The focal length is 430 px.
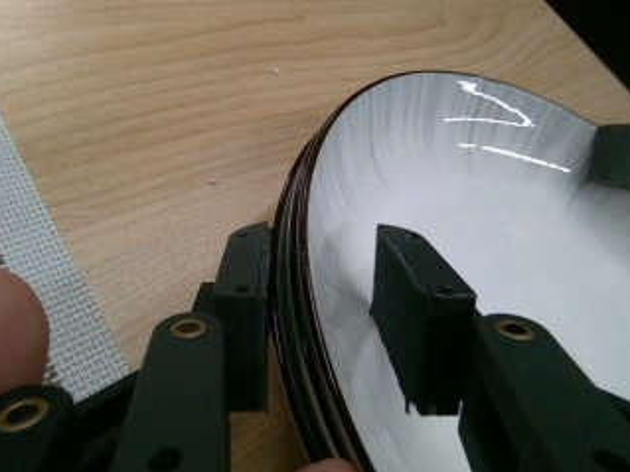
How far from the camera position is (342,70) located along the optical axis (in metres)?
0.215

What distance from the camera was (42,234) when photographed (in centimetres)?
11.1

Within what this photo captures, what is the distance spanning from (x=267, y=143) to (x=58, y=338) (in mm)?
100

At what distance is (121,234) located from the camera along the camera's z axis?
12.2 cm

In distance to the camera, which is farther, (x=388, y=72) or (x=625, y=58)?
(x=625, y=58)

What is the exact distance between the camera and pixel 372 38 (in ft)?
0.801

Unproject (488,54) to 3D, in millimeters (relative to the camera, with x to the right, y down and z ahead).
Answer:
(123, -129, 312)

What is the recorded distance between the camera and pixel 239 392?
74 mm

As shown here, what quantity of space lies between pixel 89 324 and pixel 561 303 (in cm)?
17.2

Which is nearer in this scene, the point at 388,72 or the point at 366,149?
the point at 366,149

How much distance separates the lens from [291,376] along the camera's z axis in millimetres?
81

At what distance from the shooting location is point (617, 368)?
17.4 cm

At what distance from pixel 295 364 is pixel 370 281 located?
2.30 inches

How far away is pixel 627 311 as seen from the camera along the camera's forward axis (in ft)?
0.611

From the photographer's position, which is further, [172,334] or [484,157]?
[484,157]

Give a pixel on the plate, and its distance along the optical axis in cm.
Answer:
[500,216], 18.5 cm

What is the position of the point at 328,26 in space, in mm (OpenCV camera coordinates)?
(7, -111, 228)

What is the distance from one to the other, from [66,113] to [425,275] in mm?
121
